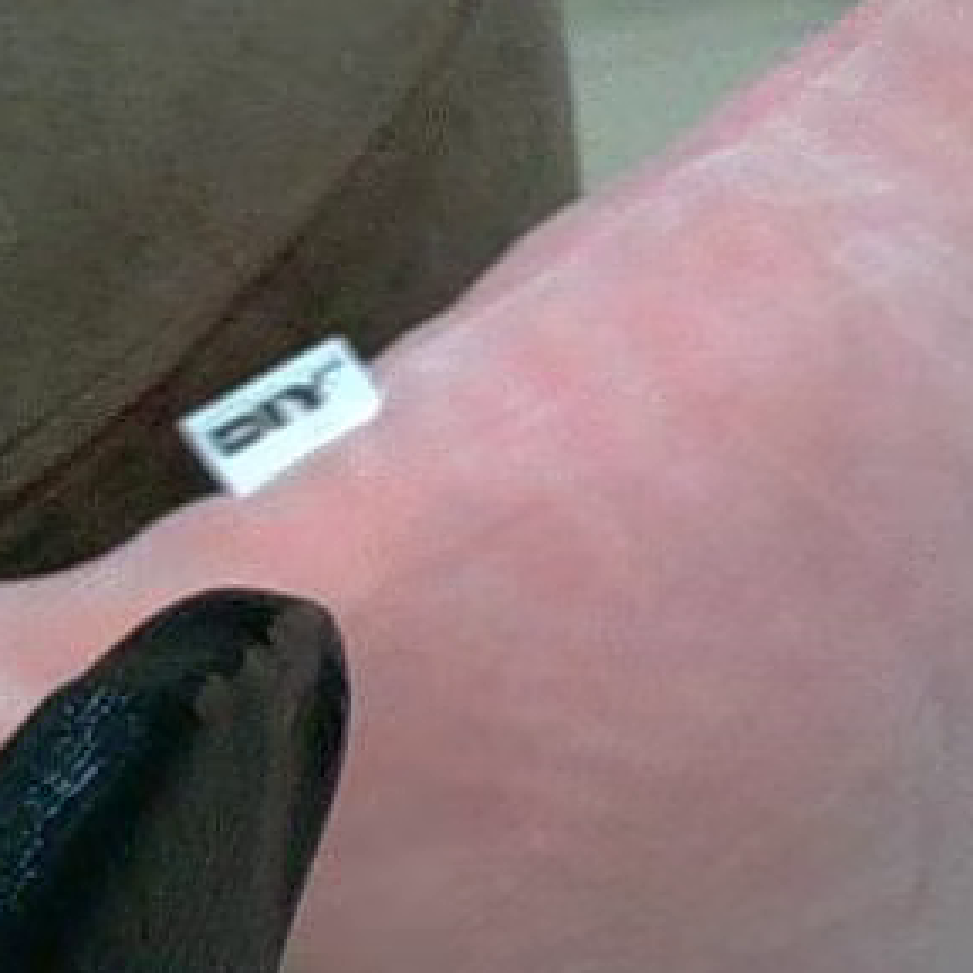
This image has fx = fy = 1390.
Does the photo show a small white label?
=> Yes
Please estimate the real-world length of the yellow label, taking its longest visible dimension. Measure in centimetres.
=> Not in frame
